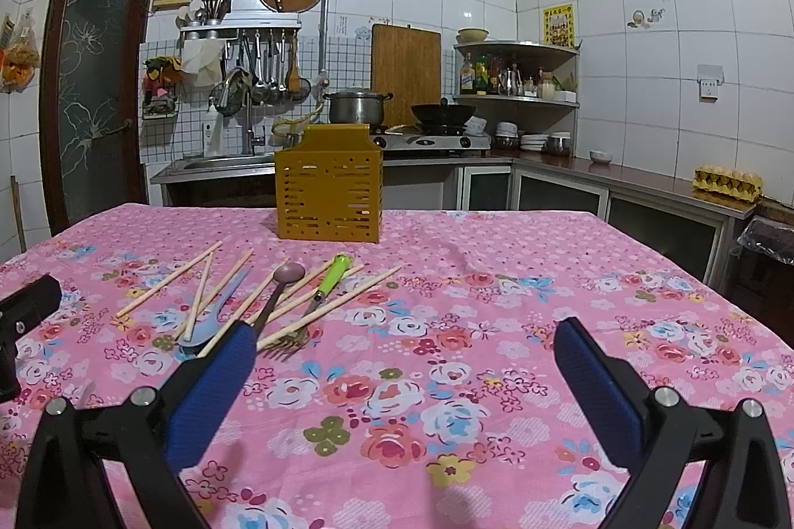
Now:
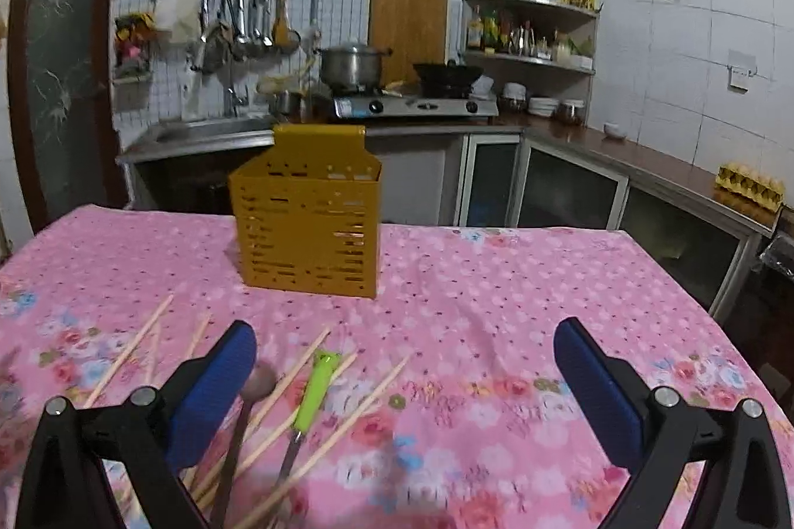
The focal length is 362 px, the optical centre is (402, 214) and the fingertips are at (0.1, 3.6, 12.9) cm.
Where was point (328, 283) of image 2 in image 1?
[343, 232]
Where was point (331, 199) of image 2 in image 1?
[346, 165]
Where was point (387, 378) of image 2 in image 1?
[385, 274]
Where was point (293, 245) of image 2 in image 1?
[318, 201]
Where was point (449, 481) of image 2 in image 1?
[429, 321]
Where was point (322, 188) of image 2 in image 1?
[340, 157]
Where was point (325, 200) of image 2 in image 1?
[342, 166]
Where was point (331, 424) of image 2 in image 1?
[344, 294]
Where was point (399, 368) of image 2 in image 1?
[395, 270]
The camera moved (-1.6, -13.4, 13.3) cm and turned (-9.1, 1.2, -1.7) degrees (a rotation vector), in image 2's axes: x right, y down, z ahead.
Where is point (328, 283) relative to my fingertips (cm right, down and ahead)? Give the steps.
In image 1: (343, 232)
Lens distortion: small
Without the rotation = (343, 232) rotated by (9.1, -1.2, 1.7) degrees = (335, 172)
Disparity in y = 172 - 283 = -111 px
Pixels from centre = 172 - 214 = -42 px
Depth = (focal length * move down - pixels from centre * move ahead) / disparity = (362 * (-13.4) - (-42) * 13.3) / (-111) = (-4850.8 - (-558.6)) / (-111) = -4292.2 / (-111) = 38.7 cm
Right of the camera: about -8.2 cm
Down from the camera: about 7.6 cm
Offset = (right, down, depth) - fingertips = (-8.2, 7.6, 38.7) - (0.1, 3.6, 12.9) = (-8.3, 4.0, 25.8) cm
Between the fingers? no
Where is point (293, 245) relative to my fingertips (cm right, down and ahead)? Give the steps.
In image 1: (318, 201)
Lens distortion: small
Without the rotation = (318, 201) rotated by (9.1, -1.2, 1.7) degrees = (310, 140)
Disparity in y = 140 - 245 = -105 px
Pixels from centre = 140 - 214 = -74 px
Depth = (focal length * move down - pixels from centre * move ahead) / disparity = (362 * (-13.4) - (-74) * 13.3) / (-105) = (-4850.8 - (-984.2)) / (-105) = -3866.6 / (-105) = 36.8 cm
Right of the camera: about -11.6 cm
Down from the camera: about 3.2 cm
Offset = (right, down, depth) - fingertips = (-11.6, 3.2, 36.8) - (0.1, 3.6, 12.9) = (-11.7, -0.4, 23.9) cm
Between the fingers? no
